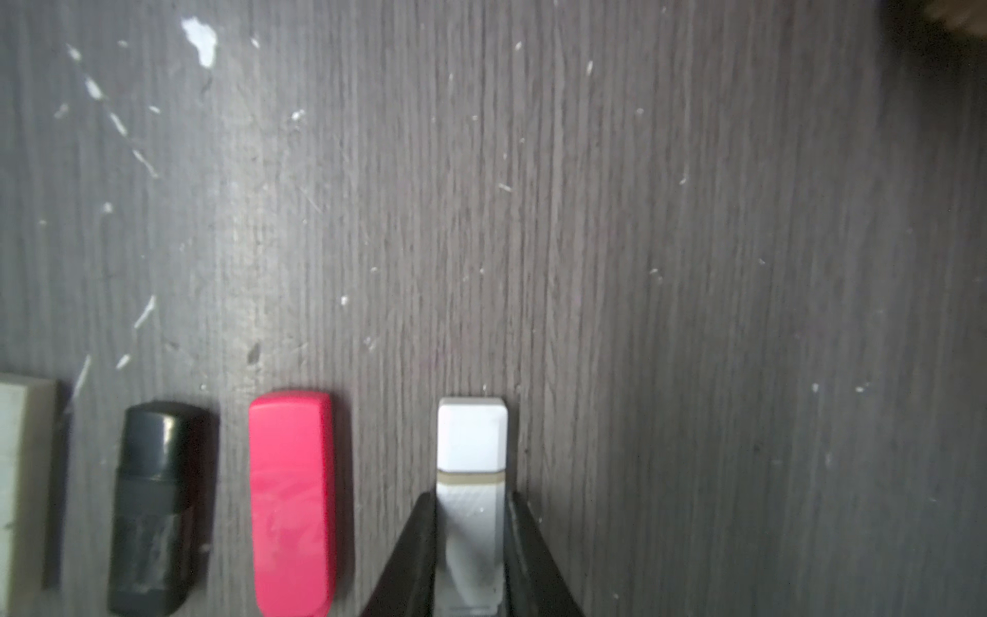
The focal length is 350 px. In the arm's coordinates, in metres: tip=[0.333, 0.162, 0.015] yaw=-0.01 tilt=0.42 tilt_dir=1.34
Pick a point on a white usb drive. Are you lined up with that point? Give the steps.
White usb drive: pixel (470, 453)
Going straight down, the gripper lands at: (477, 508)
Error right in the image ≈ -0.003 m
Error up in the image ≈ 0.018 m
Image right, in the arm's axes = (cos(yaw), sin(yaw)) = (cos(-0.01), sin(-0.01)) = (1.000, -0.010)
Image up, in the arm's axes = (-sin(yaw), cos(yaw)) = (0.010, 1.000)
Move = error right × image right + error up × image up = -0.003 × (1.000, -0.010) + 0.018 × (0.010, 1.000) = (-0.003, 0.018) m
New position = tip + move = (0.333, 0.162) + (-0.003, 0.018) = (0.330, 0.180) m
Distance to move = √((-0.003)² + 0.018²) = 0.018 m
Lined up (within 0.02 m)? 0.018 < 0.02, so yes
